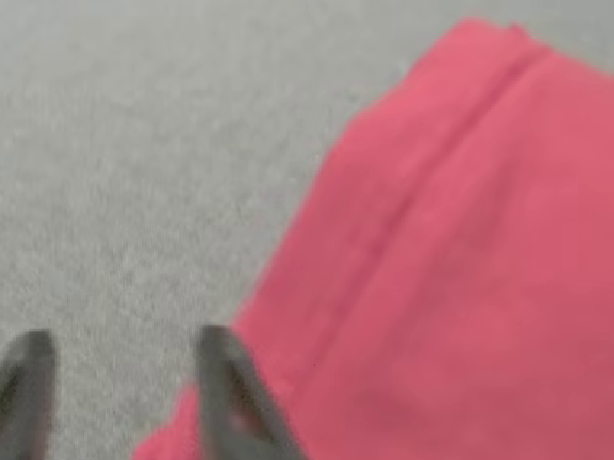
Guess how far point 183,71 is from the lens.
28.5 centimetres.
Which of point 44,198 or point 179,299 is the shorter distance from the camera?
Point 179,299.
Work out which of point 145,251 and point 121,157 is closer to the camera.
Point 145,251.
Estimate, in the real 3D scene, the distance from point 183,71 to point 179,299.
12.5 centimetres.
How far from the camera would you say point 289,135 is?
24.4 centimetres.
